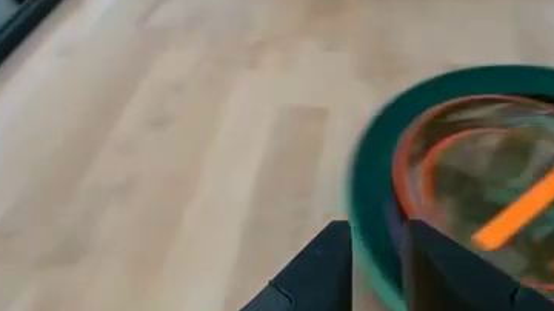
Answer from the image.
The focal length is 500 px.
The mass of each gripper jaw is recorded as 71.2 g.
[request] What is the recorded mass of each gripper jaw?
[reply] The recorded mass of each gripper jaw is 71.2 g.
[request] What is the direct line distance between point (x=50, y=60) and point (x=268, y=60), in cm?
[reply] 23 centimeters.
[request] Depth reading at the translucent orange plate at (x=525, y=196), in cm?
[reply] 28 centimeters.
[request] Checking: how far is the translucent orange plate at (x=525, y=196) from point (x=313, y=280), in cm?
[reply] 25 centimeters.
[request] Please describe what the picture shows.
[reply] The blurry picture shows black gripper jaws near a round dark green dish containing a translucent, orange-rimmed item and an orange strip, on a light wooden surface.
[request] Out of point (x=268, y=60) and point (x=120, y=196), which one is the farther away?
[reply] Point (x=268, y=60).
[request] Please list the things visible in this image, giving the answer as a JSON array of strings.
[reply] ["light wooden surface", "round dark green dish", "translucent item with orange rims", "orange strip", "black gripper jaws", "dark bar in the corner"]
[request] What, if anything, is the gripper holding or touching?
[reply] Nothing clearly held; any contact is unclear
